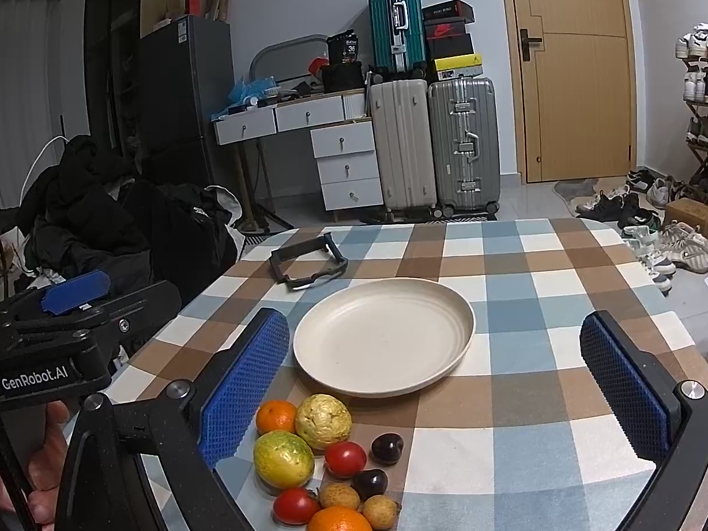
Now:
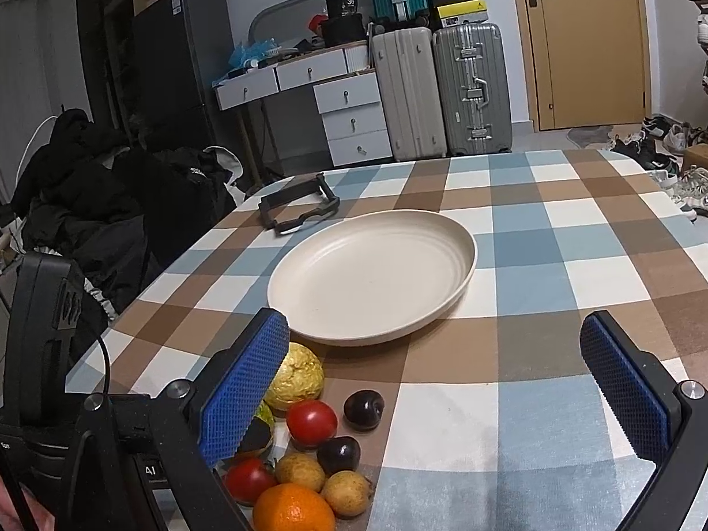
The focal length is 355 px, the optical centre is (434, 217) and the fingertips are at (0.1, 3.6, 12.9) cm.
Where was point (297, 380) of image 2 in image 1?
[335, 425]
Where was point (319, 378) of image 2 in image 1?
[350, 423]
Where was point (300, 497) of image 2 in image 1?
[348, 515]
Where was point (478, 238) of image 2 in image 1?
[475, 306]
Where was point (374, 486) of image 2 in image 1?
[399, 506]
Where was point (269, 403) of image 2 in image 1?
[310, 443]
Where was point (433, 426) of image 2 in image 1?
[443, 460]
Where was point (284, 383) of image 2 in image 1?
[325, 427]
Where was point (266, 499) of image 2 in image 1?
[321, 517]
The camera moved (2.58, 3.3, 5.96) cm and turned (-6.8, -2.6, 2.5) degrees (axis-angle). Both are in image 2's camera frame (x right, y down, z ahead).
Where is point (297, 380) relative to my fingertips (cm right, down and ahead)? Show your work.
Same point in image 1: (335, 425)
Lens distortion: noticeable, but triangulation still works here
With the camera's turn undone = (335, 425) rotated by (6.8, 2.6, -2.5) degrees = (365, 373)
Parallax in x = 365 - 297 = 68 px
Pixels from centre = 365 - 434 = -69 px
Depth = (focal length × move right - pixels from centre × move ahead) / parallax = (355 × 2.58 - (-69) × 5.96) / 68 = (915.9 - (-411.24)) / 68 = 1327.14 / 68 = 19.5 cm
Right of the camera ≈ -8.7 cm
Down from the camera ≈ 10.2 cm
From the fingertips = (right, down, depth) - fingertips = (-8.7, 10.2, 19.5) - (0.1, 3.6, 12.9) = (-8.8, 6.6, 6.6) cm
Between the fingers? no
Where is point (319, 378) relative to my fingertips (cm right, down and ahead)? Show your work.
Same point in image 1: (350, 423)
Lens distortion: noticeable, but triangulation still works here
With the camera's turn undone = (350, 423) rotated by (6.8, 2.6, -2.5) degrees = (379, 371)
Parallax in x = 379 - 319 = 60 px
Pixels from centre = 379 - 434 = -55 px
Depth = (focal length × move right - pixels from centre × move ahead) / parallax = (355 × 2.58 - (-55) × 5.96) / 60 = (915.9 - (-327.8)) / 60 = 1243.7 / 60 = 20.7 cm
Right of the camera ≈ -7.6 cm
Down from the camera ≈ 10.6 cm
From the fingertips = (right, down, depth) - fingertips = (-7.6, 10.6, 20.7) - (0.1, 3.6, 12.9) = (-7.7, 7.0, 7.8) cm
Between the fingers? no
